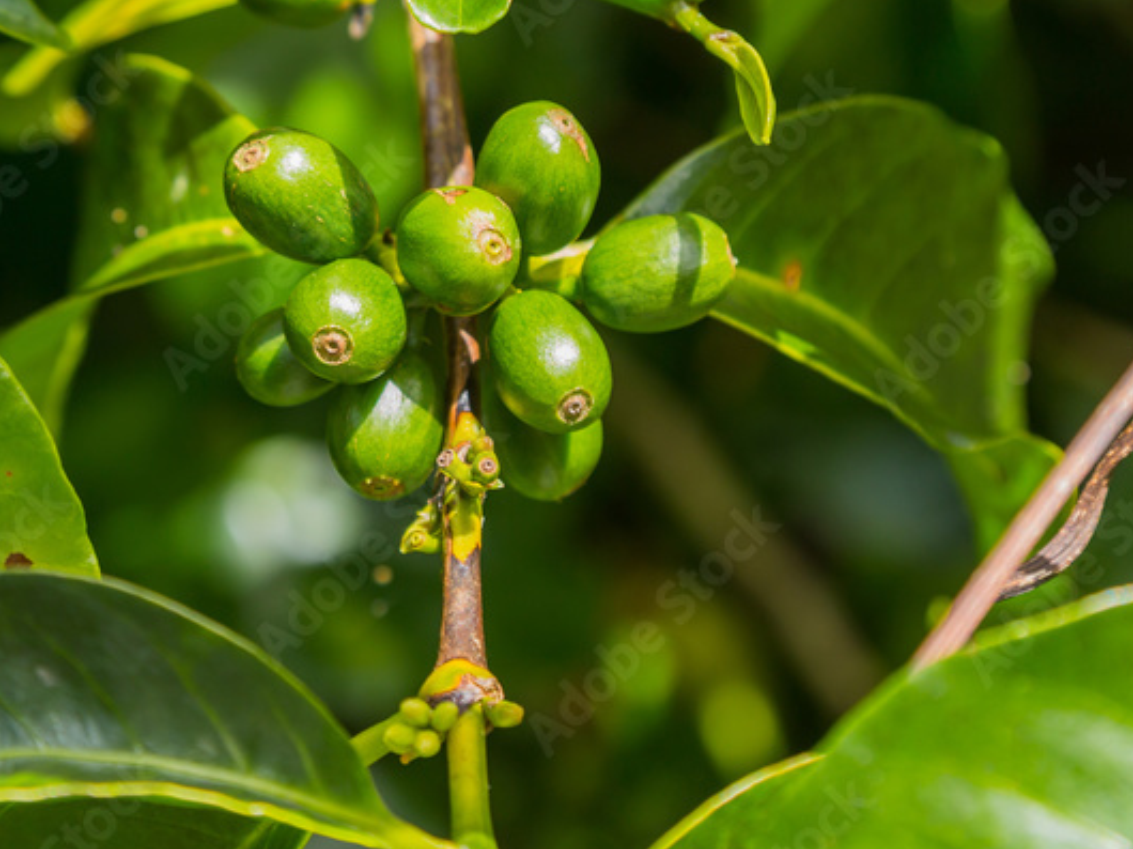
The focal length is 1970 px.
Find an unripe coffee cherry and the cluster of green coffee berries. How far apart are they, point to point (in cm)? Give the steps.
Unripe coffee cherry: at (300, 195), depth ≈ 17.0 cm
Cluster of green coffee berries: at (460, 274), depth ≈ 16.5 cm
Gap in the image plane ≈ 1.5 cm
Depth gap = 17.0 - 16.5 = 0.5 cm
Total distance = √(gap in the image plane² + depth gap²) = √(1.5² + 0.5²) = 1.6 cm
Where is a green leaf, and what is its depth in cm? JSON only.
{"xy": [11, 726], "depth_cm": 15.1}
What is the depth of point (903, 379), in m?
0.209
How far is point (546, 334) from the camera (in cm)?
16.5
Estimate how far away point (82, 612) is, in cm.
15.2
